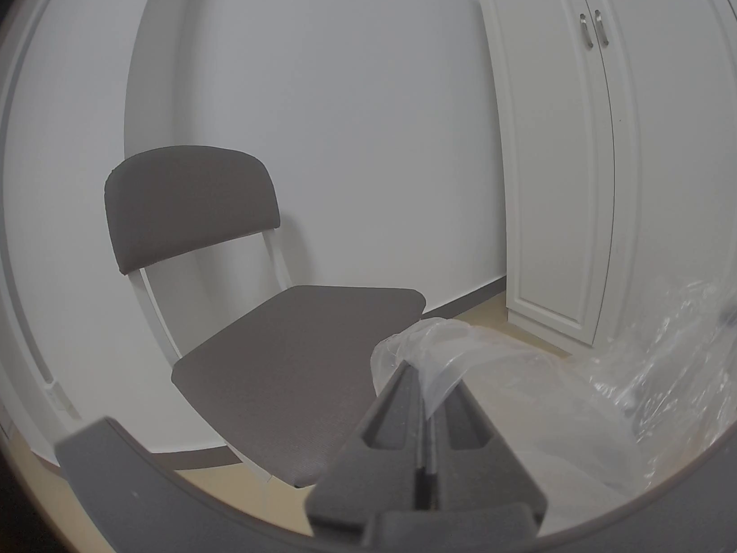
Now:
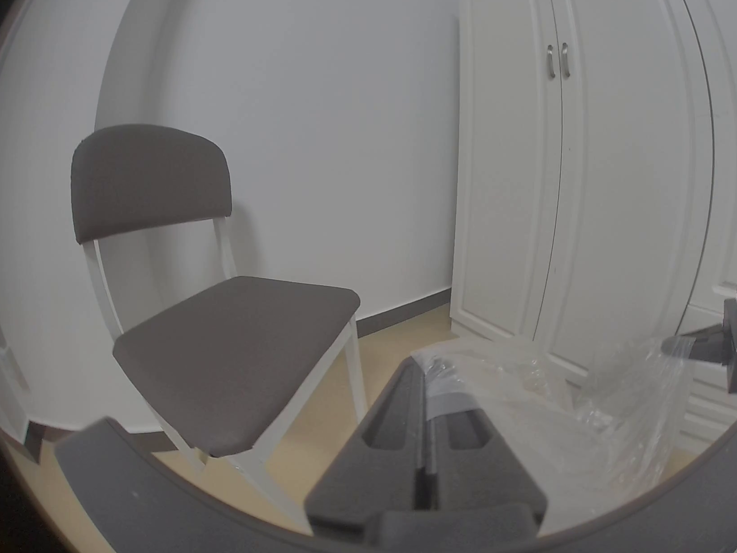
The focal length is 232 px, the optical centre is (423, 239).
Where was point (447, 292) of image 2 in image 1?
[501, 281]
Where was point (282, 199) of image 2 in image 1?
[329, 205]
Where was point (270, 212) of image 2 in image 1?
[318, 218]
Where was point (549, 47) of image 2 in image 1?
[582, 16]
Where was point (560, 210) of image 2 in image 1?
[617, 186]
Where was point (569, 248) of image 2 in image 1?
[631, 226]
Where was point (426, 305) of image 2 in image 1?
[481, 297]
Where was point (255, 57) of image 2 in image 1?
[280, 67]
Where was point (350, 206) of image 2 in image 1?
[397, 204]
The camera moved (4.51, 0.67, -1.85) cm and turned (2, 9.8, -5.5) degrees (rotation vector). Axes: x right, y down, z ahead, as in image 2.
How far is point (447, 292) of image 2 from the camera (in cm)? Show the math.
In image 1: (501, 281)
Lens distortion: small
Without the rotation = (501, 281) rotated by (-2, -9.8, 5.5) degrees = (455, 293)
Disparity in x = 455 - 447 = 8 px, too small to triangulate
Depth by eye ~ 128.6 cm
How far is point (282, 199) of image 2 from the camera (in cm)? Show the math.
In image 1: (329, 205)
Lens distortion: too large to triangulate
Depth by eye ~ 68.1 cm
